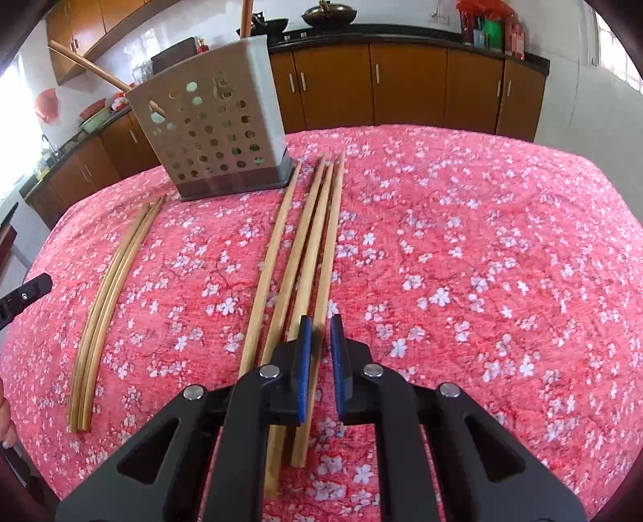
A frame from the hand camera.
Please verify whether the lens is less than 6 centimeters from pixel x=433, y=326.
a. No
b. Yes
a.
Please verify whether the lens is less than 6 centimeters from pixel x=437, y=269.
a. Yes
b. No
b.
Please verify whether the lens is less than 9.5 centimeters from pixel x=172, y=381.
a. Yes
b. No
b.
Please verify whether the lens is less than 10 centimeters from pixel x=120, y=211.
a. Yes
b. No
b.
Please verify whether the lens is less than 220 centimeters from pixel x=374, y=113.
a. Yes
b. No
a.
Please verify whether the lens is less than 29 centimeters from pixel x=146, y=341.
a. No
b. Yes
b.
